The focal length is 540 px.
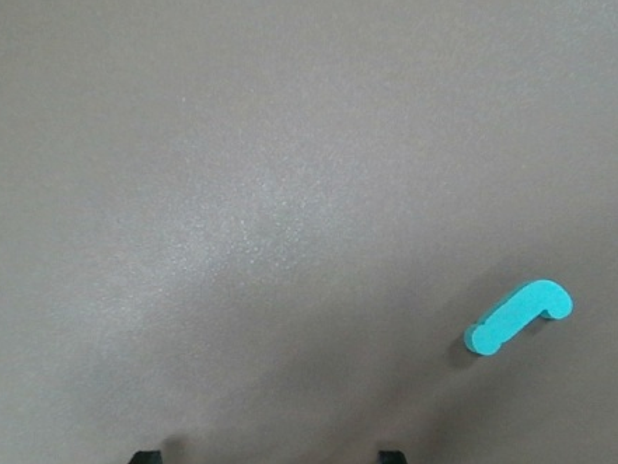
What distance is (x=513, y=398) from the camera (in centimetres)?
16.8

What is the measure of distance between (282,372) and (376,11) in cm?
12.0

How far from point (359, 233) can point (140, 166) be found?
0.07 metres

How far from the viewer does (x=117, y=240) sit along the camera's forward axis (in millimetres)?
172

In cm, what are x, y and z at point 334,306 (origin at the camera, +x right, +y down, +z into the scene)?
(0.8, 2.4, 17.1)

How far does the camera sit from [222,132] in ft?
0.58

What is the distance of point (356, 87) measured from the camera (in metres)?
0.18

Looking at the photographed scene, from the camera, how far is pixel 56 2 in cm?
18.0

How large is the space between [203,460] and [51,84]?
129mm

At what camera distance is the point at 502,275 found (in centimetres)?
17.3

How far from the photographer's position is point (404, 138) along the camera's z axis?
6.98 inches

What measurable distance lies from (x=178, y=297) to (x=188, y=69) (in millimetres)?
74

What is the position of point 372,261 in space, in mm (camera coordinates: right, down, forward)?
(20, 10, 172)

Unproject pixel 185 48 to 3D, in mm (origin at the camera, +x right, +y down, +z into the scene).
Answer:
(-40, -59, 179)

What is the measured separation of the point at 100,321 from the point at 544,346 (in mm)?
141

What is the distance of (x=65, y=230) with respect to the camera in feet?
0.56

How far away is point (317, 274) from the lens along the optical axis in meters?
0.17

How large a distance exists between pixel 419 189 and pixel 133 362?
0.11 metres
